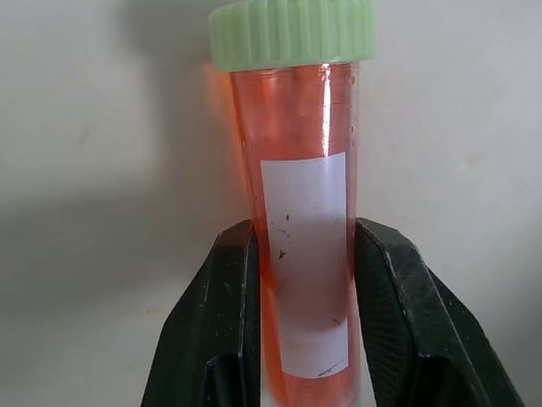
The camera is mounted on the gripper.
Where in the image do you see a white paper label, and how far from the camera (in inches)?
[305, 257], 3.4 in
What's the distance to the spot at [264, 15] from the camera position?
I'd say 2.7 in.
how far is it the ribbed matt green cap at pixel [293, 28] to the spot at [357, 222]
My estimate is 1.9 in.
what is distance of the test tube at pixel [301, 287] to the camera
Maybe 3.6 in.
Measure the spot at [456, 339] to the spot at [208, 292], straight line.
About 1.6 in.
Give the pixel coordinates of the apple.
I don't see the apple anywhere in the frame.
